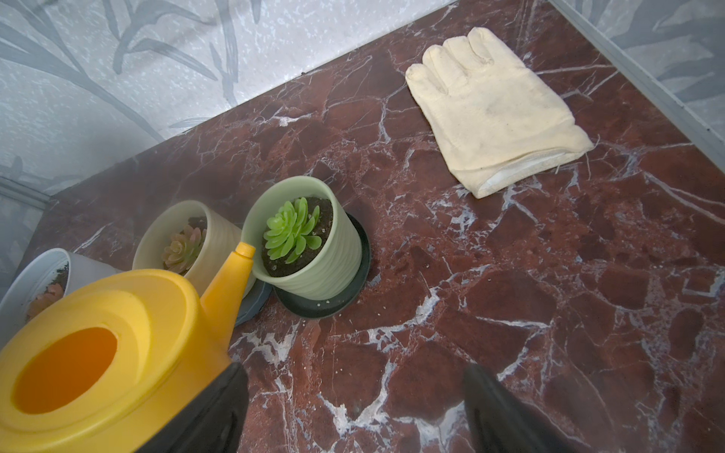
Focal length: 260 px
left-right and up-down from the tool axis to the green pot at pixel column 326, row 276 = Left: 2.8 cm / down: 5.7 cm.
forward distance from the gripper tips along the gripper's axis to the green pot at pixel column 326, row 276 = 13.3 cm.
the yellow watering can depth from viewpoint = 13.4 cm.
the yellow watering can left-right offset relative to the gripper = Left: 12.5 cm.
